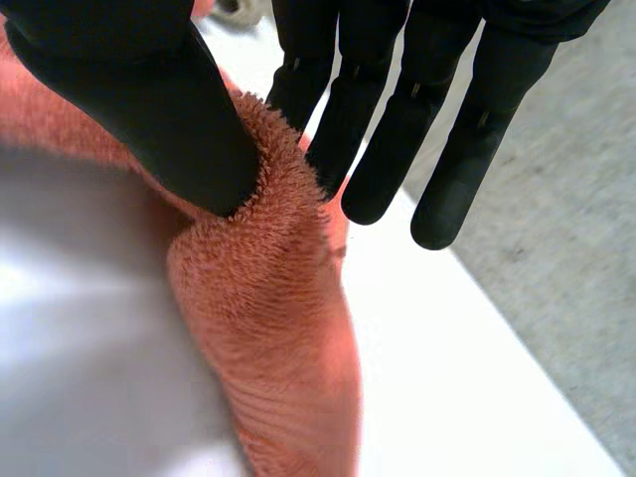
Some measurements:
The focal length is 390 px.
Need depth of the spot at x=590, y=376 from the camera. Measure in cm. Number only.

51.0

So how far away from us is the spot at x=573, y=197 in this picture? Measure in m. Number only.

0.519

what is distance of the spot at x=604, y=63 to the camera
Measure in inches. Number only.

19.7

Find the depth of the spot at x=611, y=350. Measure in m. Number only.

0.497

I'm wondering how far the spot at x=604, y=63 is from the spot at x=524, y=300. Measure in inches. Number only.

12.9

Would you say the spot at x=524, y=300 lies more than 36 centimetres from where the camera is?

yes

